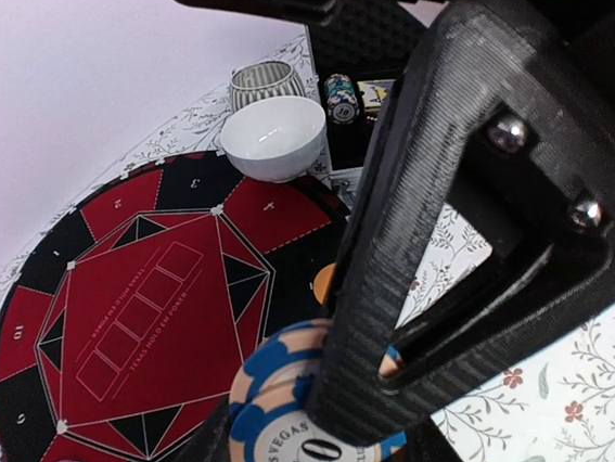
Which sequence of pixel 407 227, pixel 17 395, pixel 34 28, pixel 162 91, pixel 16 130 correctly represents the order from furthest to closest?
pixel 162 91 > pixel 16 130 > pixel 34 28 > pixel 17 395 > pixel 407 227

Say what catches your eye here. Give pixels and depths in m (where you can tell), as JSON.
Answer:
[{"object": "white bowl", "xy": [273, 137], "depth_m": 0.424}, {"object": "ribbed glass cup", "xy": [266, 77]}]

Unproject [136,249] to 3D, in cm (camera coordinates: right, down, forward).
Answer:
(-19.7, 2.2, 39.5)

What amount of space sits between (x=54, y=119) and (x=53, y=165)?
0.216 ft

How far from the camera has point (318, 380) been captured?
6.6cm

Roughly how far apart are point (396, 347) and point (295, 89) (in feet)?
1.382

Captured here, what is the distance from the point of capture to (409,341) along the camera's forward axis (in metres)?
0.077

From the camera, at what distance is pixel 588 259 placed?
0.056 meters

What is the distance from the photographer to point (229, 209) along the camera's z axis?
410mm

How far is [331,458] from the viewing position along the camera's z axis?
6.9 centimetres

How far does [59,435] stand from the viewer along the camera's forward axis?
0.266m

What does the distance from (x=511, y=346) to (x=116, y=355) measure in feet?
1.160

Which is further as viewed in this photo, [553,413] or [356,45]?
[356,45]

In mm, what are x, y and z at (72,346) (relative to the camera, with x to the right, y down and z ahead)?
(-250, 123, 327)

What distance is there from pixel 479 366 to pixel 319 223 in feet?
1.036

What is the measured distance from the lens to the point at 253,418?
0.071m

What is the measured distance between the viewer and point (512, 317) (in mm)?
62

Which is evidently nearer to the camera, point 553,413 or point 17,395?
point 553,413
